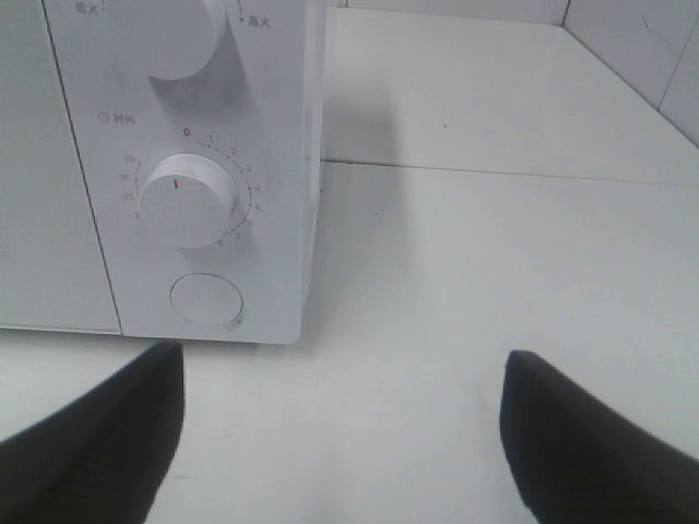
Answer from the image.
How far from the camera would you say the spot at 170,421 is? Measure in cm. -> 11.2
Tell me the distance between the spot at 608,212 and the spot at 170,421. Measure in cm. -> 39.3
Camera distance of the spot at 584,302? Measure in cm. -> 33.2
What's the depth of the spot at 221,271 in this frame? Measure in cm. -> 26.3
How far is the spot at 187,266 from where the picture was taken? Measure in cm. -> 26.1
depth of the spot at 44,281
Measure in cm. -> 26.6
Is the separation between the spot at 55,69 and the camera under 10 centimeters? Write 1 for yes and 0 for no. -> 0
